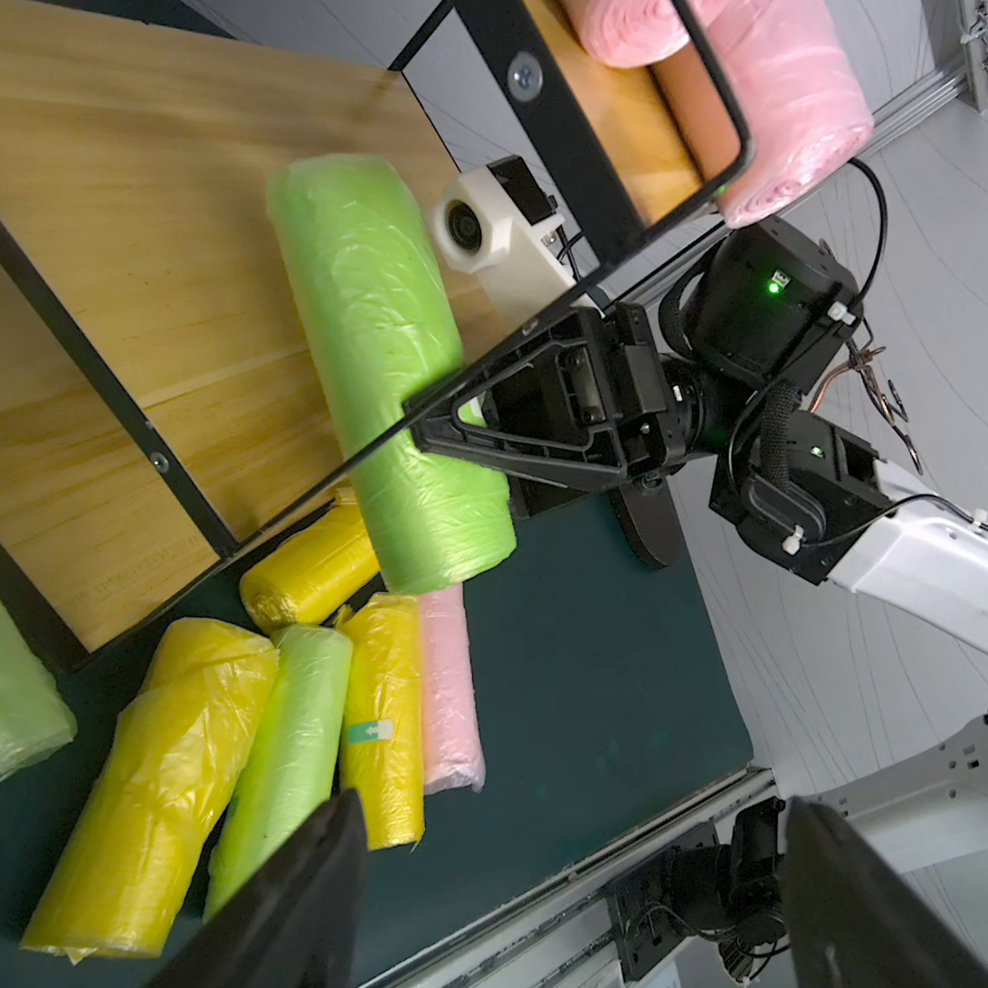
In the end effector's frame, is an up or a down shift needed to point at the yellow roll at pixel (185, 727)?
down
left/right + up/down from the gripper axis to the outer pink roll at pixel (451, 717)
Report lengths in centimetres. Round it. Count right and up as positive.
(-8, -22)
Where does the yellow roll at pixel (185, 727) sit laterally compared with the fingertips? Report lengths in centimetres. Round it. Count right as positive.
-18
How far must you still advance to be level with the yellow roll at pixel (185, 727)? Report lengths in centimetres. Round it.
15
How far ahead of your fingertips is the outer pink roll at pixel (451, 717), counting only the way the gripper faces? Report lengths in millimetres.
237
